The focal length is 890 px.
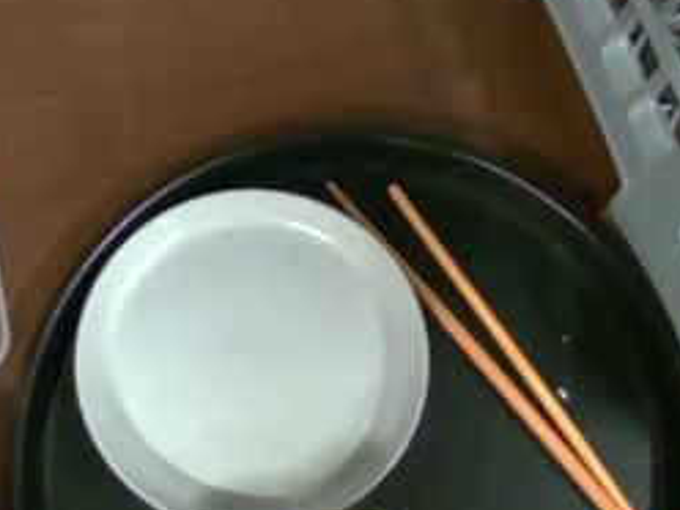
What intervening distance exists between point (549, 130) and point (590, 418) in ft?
0.58

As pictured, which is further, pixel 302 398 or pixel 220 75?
pixel 220 75

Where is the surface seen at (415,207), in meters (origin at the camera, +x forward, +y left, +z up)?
(0.525, -0.043, 0.027)

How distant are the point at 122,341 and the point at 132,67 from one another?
0.18m

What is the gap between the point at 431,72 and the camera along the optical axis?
564mm

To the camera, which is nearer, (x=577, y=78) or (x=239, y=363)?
(x=239, y=363)

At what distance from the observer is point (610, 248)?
0.51 m

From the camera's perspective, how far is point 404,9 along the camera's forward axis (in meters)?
0.58

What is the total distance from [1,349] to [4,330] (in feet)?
0.04

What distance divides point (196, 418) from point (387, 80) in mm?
239

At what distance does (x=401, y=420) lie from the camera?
470mm

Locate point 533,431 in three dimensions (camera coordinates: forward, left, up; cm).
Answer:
(48.4, -10.3, -9.6)

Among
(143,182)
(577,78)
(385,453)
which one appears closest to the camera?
(385,453)

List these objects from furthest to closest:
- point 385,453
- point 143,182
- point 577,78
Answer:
point 577,78, point 143,182, point 385,453

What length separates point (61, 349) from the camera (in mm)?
469

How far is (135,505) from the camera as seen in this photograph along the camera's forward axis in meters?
0.45

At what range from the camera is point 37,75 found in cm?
54.1

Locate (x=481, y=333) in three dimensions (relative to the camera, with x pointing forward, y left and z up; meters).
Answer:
(0.502, -0.077, -0.044)

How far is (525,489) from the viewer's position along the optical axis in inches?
18.79

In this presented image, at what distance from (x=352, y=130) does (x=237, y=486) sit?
8.31 inches

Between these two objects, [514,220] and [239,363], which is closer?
[239,363]

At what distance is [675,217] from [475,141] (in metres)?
0.13

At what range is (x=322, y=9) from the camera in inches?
22.59
